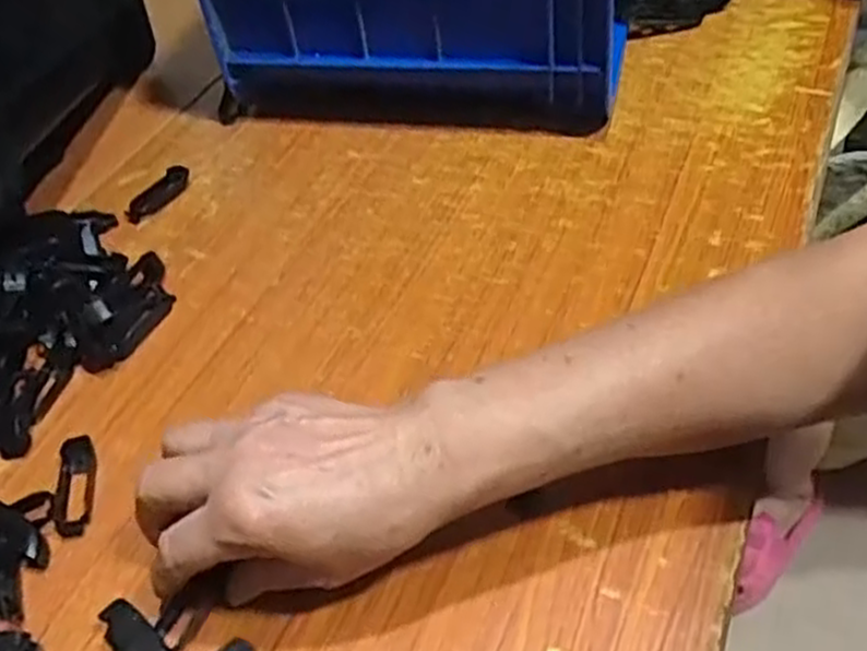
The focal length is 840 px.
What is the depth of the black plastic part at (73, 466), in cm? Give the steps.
Opposite edges: (79, 435), (69, 538)
True size ≈ 5.5 cm
Size in the image = √((79 - 69)² + (538 - 435)²) = 103 px
Depth = focal length · true size / size in the image = 840 · 5.5 / 103 = 44.9 cm
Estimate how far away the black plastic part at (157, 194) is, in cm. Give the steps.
Opposite edges: (128, 221), (188, 169)
True size ≈ 5.9 cm
Size in the image = √((188 - 128)² + (221 - 169)²) = 79 px
Depth = focal length · true size / size in the image = 840 · 5.9 / 79 = 62.7 cm
